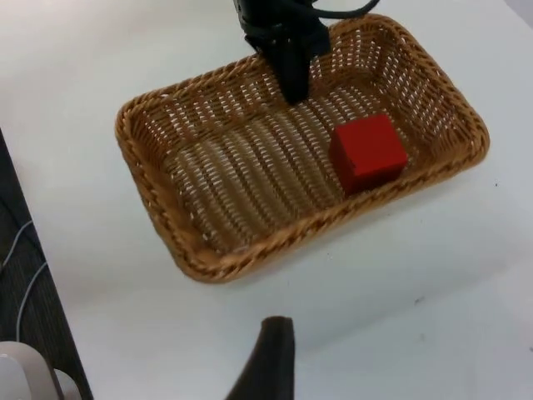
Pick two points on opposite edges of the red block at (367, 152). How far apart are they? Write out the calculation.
Actual size ≈ 7.0 cm
Edge pixels: (334, 166), (399, 139)
Apparent size = sqrt((399 - 334)^2 + (166 - 139)^2) = 70 px
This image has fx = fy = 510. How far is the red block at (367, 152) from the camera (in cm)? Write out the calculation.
Depth = focal length * actual size / apparent size = 510 * 7.0 / 70 = 51.0 cm
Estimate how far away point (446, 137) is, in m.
0.54
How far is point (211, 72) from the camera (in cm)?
51.4
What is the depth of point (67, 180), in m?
0.53
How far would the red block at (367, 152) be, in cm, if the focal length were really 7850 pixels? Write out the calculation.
Depth = focal length * actual size / apparent size = 7850 * 7.0 / 70 = 785.0 cm
